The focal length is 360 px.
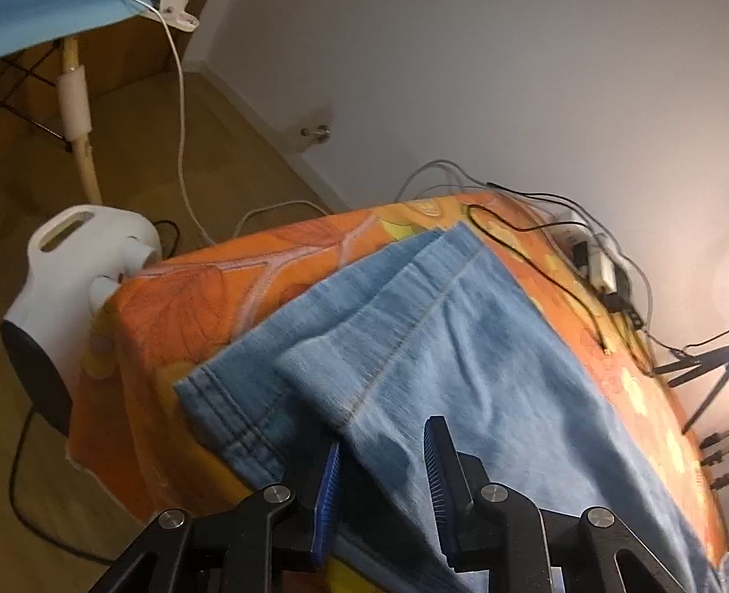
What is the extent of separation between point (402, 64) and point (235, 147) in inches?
19.34

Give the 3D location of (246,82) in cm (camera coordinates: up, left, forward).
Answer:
(68.1, 37.6, 91.3)

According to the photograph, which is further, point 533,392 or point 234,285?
point 533,392

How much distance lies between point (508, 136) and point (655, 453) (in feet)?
1.845

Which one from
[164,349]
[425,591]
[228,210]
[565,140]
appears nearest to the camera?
[425,591]

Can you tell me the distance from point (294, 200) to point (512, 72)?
571mm

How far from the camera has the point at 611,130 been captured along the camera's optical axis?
43.7 centimetres

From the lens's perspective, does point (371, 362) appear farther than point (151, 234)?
No

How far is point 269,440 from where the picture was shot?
0.114m

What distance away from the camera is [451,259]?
24.1 cm

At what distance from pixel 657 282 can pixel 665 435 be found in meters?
0.283

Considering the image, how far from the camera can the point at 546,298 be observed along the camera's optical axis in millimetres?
329

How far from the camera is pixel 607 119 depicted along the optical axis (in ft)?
1.425

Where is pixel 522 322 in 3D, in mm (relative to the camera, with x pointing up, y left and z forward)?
(-17, -113, 232)

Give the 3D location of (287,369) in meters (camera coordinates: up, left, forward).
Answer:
(-0.027, 0.029, 0.128)

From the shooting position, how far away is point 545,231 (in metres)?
0.496

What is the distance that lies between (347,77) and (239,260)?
2.425 feet

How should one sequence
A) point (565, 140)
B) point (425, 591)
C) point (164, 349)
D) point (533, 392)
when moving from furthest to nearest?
point (565, 140), point (533, 392), point (164, 349), point (425, 591)

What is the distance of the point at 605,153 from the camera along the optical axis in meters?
0.459

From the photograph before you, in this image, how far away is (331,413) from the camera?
0.396 feet

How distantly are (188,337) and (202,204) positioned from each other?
0.655 meters

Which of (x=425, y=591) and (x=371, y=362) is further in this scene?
(x=371, y=362)

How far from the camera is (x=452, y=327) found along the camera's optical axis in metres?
0.191
